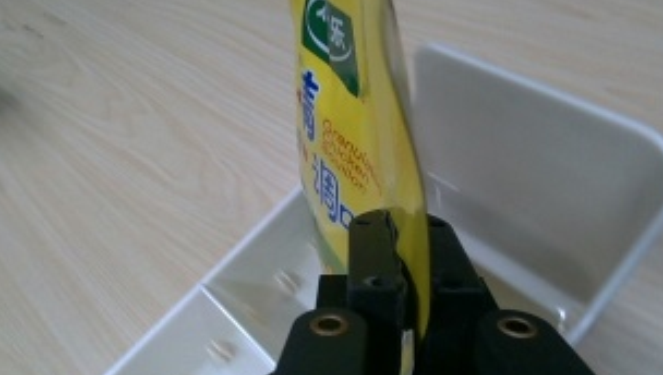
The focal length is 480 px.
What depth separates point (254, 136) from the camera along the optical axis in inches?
13.55

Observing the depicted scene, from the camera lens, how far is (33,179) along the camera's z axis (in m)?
0.390

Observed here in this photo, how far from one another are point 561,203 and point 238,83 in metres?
0.264

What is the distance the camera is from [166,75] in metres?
0.416

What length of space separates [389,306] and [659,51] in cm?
30.5

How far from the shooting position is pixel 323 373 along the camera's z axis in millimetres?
59

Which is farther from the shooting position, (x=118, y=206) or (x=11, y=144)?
(x=11, y=144)

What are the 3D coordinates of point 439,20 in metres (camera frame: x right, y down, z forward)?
(0.081, -0.124, 0.358)

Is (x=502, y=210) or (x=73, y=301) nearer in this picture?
(x=502, y=210)

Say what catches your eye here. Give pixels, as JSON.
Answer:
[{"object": "thin yellow pouch", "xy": [356, 138]}]

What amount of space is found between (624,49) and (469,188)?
0.493 feet

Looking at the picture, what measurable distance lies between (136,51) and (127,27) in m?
0.045

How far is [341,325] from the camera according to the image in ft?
0.228

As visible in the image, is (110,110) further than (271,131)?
Yes

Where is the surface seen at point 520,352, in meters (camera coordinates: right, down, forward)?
(0.026, 0.022, 0.063)

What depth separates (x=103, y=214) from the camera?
1.130 feet

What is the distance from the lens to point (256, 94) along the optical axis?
0.369 meters

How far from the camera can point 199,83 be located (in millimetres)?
397
